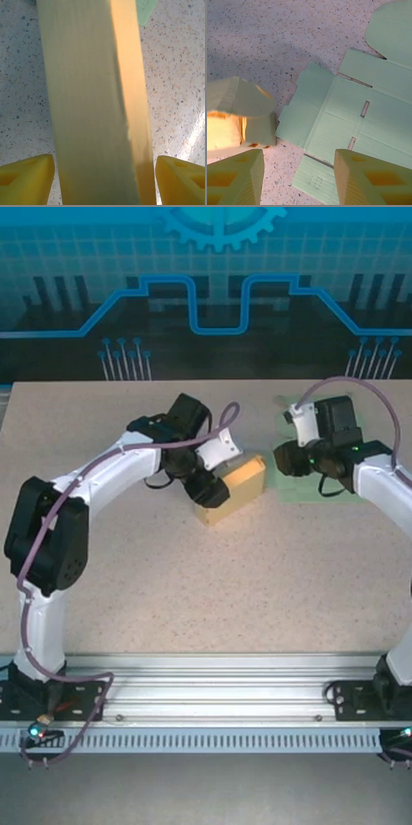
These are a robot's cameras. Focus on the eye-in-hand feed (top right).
Operator: In the direction the gripper is pointing, how far off is the flat sheet at (397, 98)? Tell me briefly.
Robot: It's 132 millimeters.
